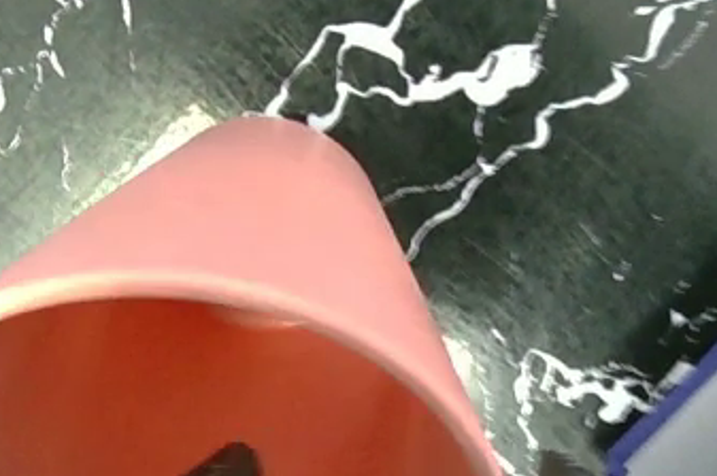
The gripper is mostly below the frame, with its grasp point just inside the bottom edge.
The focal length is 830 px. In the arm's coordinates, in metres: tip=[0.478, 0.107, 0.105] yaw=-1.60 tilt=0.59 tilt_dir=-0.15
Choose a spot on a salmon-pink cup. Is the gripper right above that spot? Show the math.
Salmon-pink cup: pixel (209, 287)
Spot straight below the gripper: (403, 461)
Error right in the image ≈ -0.023 m
Error up in the image ≈ 0.043 m
Image right, in the arm's axes = (cos(yaw), sin(yaw)) = (cos(-1.60), sin(-1.60)) = (-0.029, -1.000)
Image up, in the arm's axes = (-sin(yaw), cos(yaw)) = (1.000, -0.029)
Move = error right · image right + error up · image up = -0.023 · (-0.029, -1.000) + 0.043 · (1.000, -0.029) = (0.044, 0.022) m
Target = tip + move = (0.478, 0.107) + (0.044, 0.022) = (0.522, 0.129) m
Distance to move = √(0.044² + 0.022²) = 0.049 m
Lined up (within 0.02 m)? 0.049 ≥ 0.02, so no
